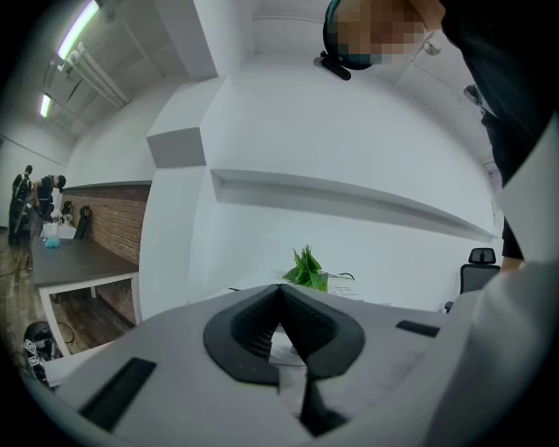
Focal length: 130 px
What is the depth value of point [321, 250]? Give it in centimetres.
Around 74.2 cm

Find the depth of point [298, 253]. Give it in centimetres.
Around 73.8 cm

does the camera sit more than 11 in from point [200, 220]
Yes

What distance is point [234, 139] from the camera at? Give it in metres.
Around 0.656 m

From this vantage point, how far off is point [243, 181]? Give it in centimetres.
Around 77.5 cm

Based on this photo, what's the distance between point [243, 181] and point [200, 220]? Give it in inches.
Around 13.5 in

